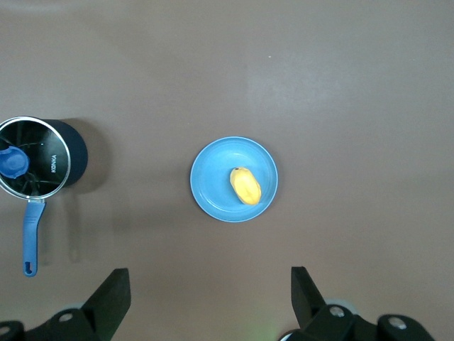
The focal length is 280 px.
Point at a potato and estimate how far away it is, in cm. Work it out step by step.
Pixel: (245, 185)
Opposite edges: (235, 168), (256, 204)
Apparent span = √((256 − 235)² + (204 − 168)²) = 42 px
True span ≈ 9.0 cm
Distance = focal length × true span ÷ apparent span = 280 × 9.0 ÷ 42 = 60.0 cm
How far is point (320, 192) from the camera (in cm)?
64.8
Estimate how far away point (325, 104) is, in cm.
61.5
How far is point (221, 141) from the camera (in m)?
0.616
